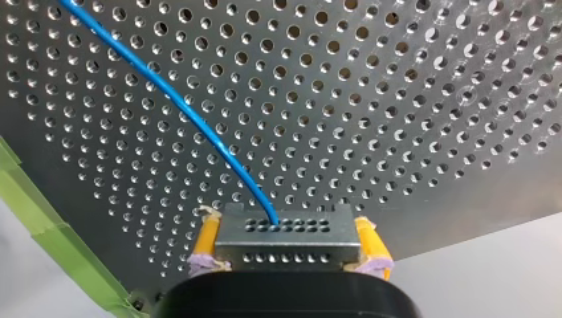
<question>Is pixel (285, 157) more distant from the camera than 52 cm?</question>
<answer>no</answer>
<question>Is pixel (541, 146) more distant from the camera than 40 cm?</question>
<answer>no</answer>
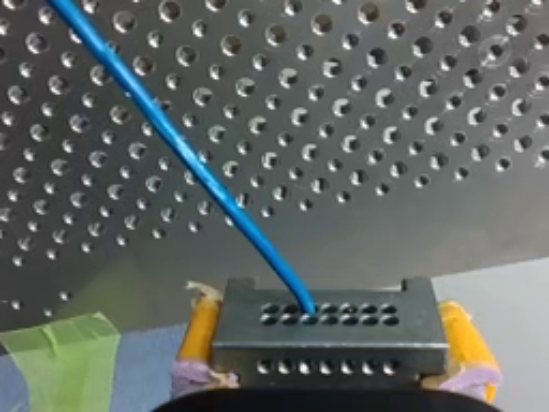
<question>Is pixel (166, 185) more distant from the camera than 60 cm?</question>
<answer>no</answer>
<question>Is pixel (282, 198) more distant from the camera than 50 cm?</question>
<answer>no</answer>
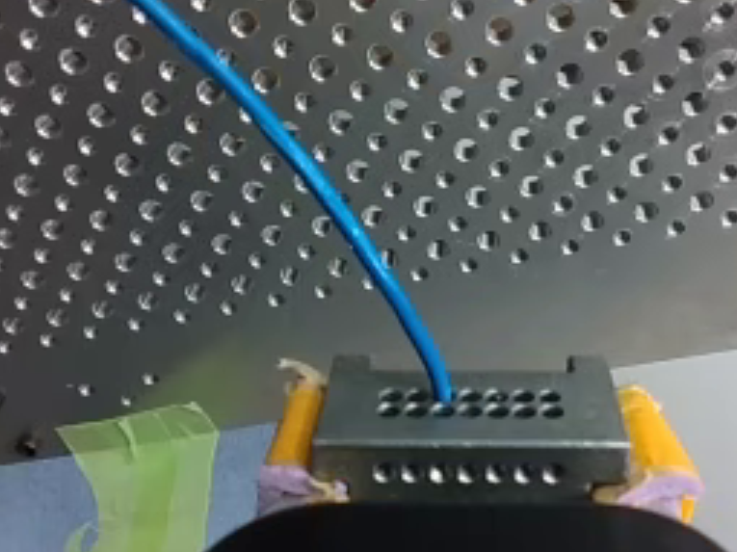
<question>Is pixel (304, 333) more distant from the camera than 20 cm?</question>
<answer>yes</answer>
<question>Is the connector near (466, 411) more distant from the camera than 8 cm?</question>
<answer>yes</answer>
